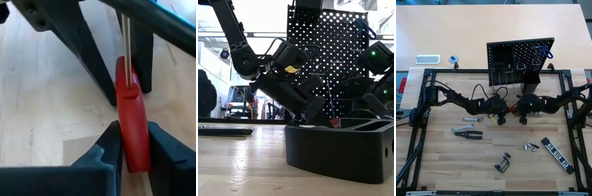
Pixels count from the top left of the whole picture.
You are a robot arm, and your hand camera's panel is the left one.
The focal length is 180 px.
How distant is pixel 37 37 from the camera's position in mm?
140

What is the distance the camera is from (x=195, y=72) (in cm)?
11.4

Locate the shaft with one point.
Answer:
(126, 49)

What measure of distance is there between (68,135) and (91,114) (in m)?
0.018

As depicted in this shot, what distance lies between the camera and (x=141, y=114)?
8.6cm

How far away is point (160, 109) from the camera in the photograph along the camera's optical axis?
4.10 inches

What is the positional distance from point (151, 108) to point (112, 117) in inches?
0.95

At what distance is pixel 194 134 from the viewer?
0.095 m

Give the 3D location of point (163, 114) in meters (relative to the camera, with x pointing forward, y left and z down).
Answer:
(0.103, -0.040, 0.010)

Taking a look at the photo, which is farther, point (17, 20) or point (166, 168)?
point (17, 20)

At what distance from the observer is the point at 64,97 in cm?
11.3

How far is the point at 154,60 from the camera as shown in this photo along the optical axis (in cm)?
12.2

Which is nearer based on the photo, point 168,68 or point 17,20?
point 168,68

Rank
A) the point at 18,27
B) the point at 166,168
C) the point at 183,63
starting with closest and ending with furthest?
the point at 166,168 < the point at 183,63 < the point at 18,27

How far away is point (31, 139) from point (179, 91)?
93mm

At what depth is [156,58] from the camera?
12.2cm

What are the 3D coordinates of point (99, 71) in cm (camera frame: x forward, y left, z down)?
(9.8, -0.1, -1.5)

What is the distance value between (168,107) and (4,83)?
0.108 m
